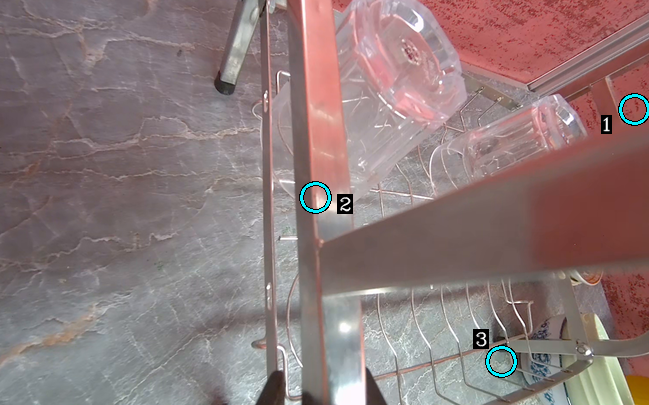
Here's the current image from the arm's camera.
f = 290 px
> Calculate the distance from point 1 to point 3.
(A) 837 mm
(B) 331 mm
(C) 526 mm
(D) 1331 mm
C
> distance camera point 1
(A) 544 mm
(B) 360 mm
A
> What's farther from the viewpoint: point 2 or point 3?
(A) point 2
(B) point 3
B
